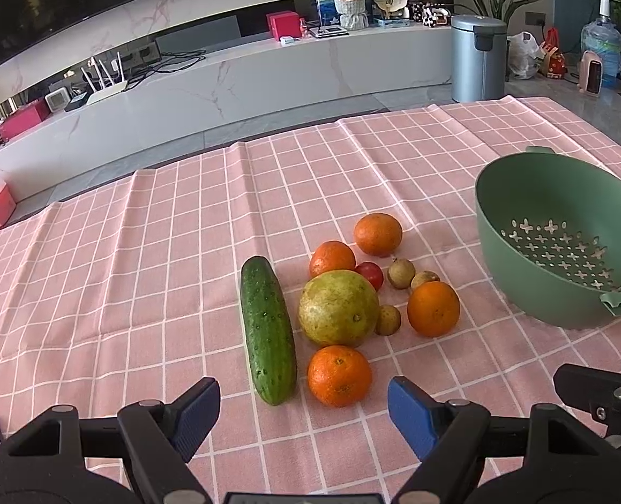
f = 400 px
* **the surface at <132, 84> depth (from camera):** 152.3 centimetres
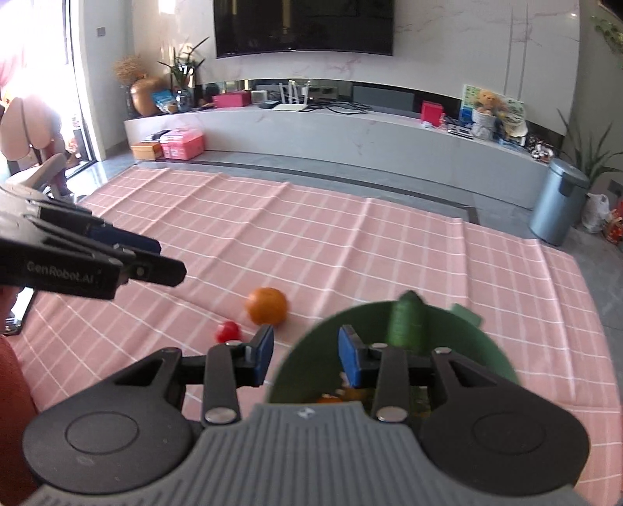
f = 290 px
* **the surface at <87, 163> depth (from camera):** 212.7 centimetres
